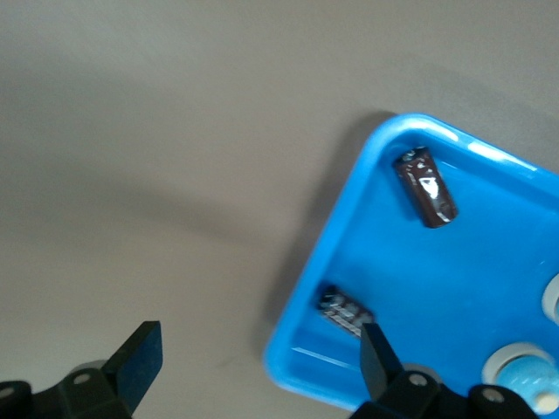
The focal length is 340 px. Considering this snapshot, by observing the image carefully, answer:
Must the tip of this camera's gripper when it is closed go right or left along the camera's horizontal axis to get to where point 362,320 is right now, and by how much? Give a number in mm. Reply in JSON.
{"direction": "right", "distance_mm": 79}

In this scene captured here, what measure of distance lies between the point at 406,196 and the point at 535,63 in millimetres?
139

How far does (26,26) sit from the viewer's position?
243mm

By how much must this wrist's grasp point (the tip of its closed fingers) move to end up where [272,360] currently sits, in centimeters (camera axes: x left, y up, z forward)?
(-0.2, -6.6, 12.8)

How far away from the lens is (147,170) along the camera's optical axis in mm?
275

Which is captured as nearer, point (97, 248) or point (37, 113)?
point (37, 113)

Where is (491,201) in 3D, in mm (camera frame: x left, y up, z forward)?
(-178, 10, 286)

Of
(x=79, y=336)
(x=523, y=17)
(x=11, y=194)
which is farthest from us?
(x=79, y=336)

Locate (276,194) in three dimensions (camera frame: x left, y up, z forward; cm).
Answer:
(0.5, 1.6, 28.4)

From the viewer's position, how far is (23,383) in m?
0.102

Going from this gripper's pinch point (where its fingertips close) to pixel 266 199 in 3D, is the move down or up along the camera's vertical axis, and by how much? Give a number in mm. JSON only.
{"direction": "up", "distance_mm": 74}

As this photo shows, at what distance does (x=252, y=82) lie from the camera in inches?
10.16

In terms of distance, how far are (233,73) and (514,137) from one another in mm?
233

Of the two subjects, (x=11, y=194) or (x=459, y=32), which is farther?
(x=11, y=194)

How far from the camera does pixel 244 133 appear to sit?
0.269 metres

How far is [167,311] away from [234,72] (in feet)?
0.714

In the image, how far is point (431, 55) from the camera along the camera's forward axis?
256 mm

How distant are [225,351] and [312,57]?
274mm

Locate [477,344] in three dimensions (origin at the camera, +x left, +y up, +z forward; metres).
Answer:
(-0.190, -0.128, 0.327)

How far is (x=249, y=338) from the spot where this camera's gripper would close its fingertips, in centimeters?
17.2

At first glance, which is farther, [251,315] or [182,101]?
[251,315]

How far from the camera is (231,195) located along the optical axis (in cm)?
28.4

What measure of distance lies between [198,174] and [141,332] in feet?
0.532

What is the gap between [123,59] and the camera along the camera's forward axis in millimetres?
251

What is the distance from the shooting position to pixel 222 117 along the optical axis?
265 millimetres

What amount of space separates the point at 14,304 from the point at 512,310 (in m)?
0.463

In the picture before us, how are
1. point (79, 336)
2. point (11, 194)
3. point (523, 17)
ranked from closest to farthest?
1. point (523, 17)
2. point (11, 194)
3. point (79, 336)
